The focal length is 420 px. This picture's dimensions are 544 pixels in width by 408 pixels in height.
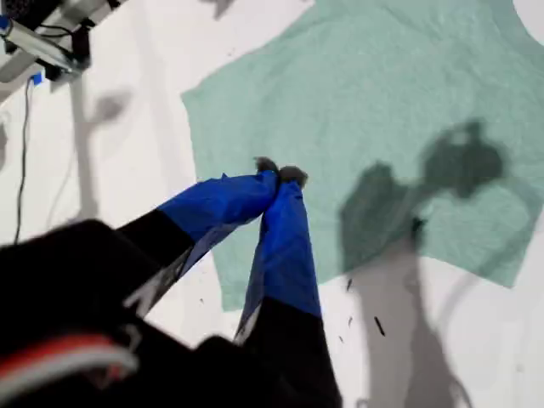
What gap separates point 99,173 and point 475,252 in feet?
1.42

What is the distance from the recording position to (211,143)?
468 mm

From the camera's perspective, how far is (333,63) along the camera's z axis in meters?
0.41

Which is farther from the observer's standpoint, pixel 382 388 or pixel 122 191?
pixel 122 191

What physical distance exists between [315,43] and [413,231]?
208 millimetres

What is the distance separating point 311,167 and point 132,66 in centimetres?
27.3

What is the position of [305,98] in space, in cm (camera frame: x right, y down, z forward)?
(3.6, -10.6, 41.7)

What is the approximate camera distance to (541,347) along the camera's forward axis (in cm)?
31.8

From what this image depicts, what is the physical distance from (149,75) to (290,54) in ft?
0.61

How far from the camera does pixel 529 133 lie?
33.4 cm

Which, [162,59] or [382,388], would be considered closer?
[382,388]

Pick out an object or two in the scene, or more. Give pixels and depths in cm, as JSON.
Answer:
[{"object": "tshirt", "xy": [382, 102], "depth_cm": 38.1}]

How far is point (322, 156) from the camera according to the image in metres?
0.41

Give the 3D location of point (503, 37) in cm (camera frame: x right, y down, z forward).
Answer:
(18.9, -13.4, 33.9)

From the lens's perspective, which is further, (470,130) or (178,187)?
(178,187)

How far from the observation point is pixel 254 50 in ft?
1.48

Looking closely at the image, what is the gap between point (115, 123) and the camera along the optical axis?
0.53 m

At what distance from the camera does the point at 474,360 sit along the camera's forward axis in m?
0.34
